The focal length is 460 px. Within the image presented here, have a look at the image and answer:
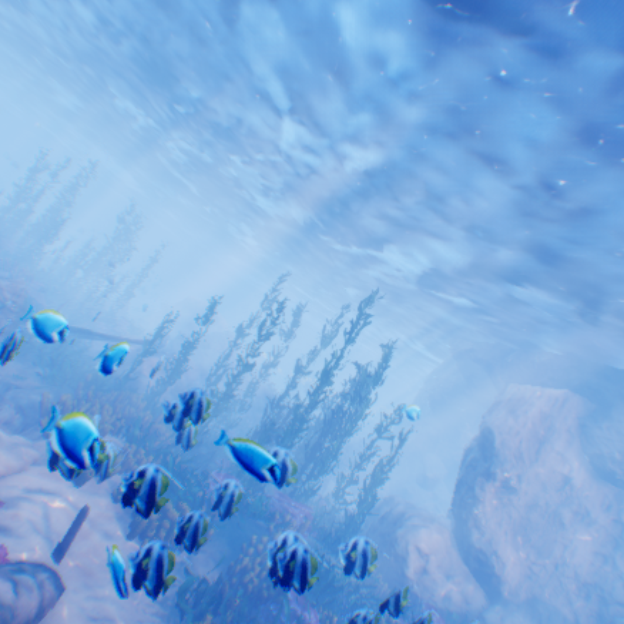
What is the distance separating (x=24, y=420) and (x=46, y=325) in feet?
26.9

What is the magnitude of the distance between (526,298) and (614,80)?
11.4 m

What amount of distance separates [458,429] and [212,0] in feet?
94.6

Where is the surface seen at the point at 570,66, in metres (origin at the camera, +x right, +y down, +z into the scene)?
(4.96, -4.69, 8.30)

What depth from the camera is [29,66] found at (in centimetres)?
3689

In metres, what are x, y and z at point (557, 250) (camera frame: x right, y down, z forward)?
(7.83, -1.97, 13.77)

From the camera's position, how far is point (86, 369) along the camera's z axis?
1790 cm

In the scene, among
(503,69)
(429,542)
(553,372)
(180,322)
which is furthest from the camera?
(180,322)

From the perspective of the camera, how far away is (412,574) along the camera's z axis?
14.3 metres

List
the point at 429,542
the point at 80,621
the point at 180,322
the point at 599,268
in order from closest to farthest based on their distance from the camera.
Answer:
1. the point at 80,621
2. the point at 599,268
3. the point at 429,542
4. the point at 180,322

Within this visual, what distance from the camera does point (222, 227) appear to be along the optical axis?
47633mm

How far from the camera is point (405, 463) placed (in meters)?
33.6

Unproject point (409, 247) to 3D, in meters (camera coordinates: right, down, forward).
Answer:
(4.72, -3.07, 21.21)

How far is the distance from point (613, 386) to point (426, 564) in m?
11.0

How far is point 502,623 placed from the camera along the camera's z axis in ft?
43.0

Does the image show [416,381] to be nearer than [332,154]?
No

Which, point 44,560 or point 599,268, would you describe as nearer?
point 44,560

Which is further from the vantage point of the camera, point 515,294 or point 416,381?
point 416,381

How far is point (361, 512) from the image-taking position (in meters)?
14.8

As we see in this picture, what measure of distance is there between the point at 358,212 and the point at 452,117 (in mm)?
9928

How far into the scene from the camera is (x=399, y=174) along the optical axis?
15911 mm

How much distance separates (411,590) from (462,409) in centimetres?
1940

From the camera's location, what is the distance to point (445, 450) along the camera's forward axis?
3327cm
